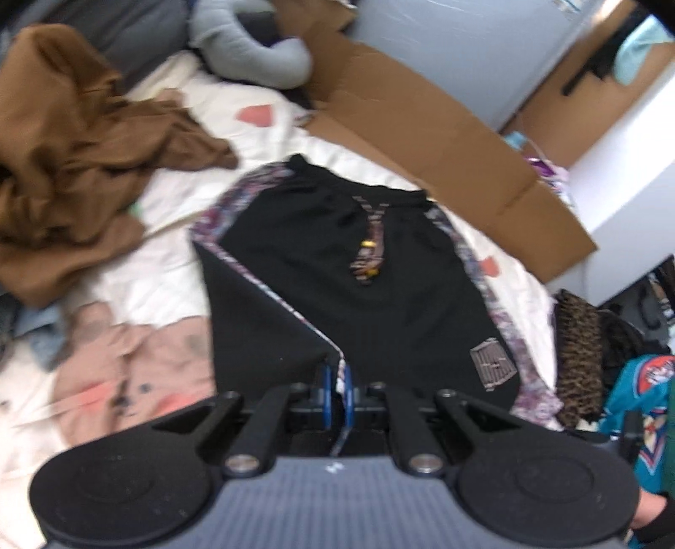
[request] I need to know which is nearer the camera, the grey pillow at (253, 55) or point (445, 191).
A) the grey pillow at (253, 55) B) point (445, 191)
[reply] A
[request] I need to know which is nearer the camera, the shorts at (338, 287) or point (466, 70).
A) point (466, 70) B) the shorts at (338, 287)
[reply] B
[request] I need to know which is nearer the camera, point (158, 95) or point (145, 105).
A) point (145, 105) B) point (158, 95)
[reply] A
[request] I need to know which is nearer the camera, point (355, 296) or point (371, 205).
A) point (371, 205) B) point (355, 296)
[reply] B
